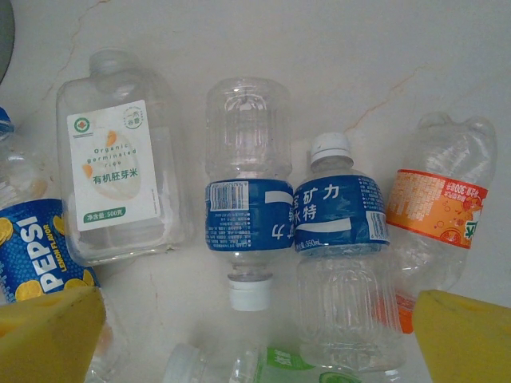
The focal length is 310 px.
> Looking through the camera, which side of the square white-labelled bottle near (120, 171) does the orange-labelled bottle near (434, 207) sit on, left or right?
Right.
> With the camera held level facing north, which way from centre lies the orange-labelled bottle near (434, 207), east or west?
East.
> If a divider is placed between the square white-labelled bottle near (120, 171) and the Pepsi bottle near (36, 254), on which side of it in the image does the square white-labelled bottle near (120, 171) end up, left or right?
Right.
